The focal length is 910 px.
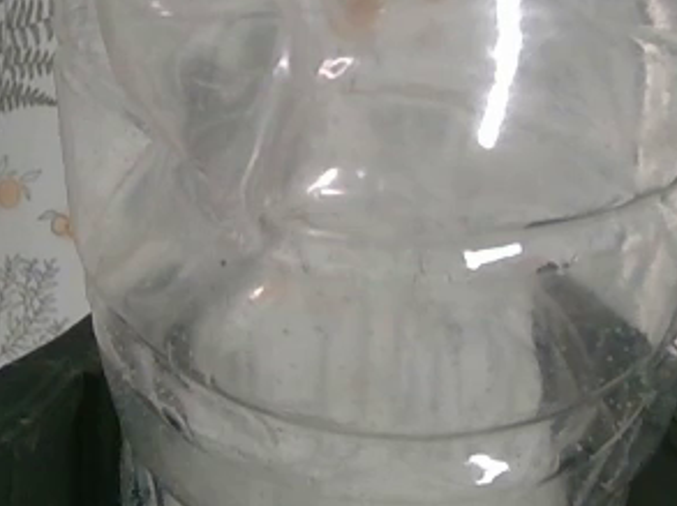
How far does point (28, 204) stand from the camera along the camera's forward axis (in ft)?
1.38

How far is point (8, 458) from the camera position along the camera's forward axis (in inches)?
3.00

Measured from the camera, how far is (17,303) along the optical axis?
41.9 cm

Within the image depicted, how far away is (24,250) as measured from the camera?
42.0 cm

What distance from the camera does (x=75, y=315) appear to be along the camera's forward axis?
1.363 ft

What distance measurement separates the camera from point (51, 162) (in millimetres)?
423
